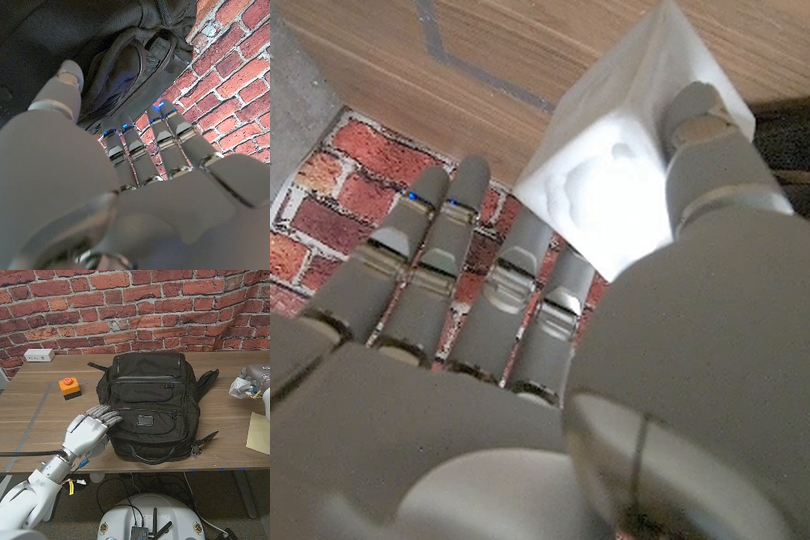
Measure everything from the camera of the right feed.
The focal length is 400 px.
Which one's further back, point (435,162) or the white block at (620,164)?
Point (435,162).
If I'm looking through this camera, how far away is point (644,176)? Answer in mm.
116 mm.
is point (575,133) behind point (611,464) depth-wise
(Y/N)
Y.
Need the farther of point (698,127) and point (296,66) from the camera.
Point (296,66).
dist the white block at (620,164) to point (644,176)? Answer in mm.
7 mm.
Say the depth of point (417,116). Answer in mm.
547 mm.
